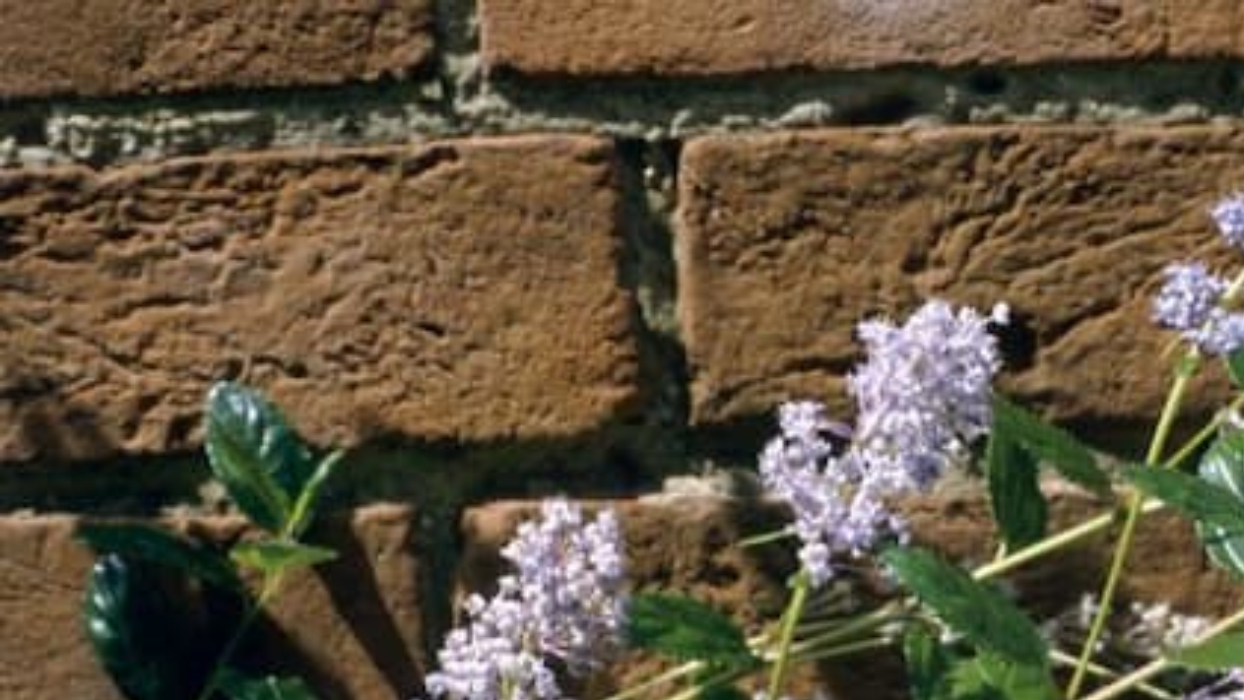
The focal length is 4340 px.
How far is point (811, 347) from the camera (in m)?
0.90
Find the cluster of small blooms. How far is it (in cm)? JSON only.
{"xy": [536, 639], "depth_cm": 82.9}
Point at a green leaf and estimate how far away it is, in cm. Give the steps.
Pixel: (967, 604)
Opposite edges: (884, 550), (1047, 660)
Apparent size = √((1047 - 884)² + (660 - 550)²) = 197 px
Actual size ≈ 3.7 cm
Distance from the camera = focal length · actual size / apparent size = 4340 · 3.7 / 197 = 81.5 cm
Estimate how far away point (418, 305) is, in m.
0.90
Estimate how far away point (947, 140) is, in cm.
89.7
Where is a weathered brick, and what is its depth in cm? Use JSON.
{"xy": [1150, 214], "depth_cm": 90.0}
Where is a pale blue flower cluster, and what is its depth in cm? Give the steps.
Pixel: (884, 432)
Opposite edges: (799, 539), (1000, 308)
Apparent size = √((1000 - 799)² + (539 - 308)²) = 306 px
Actual size ≈ 5.9 cm
Distance from the camera = focal length · actual size / apparent size = 4340 · 5.9 / 306 = 83.7 cm
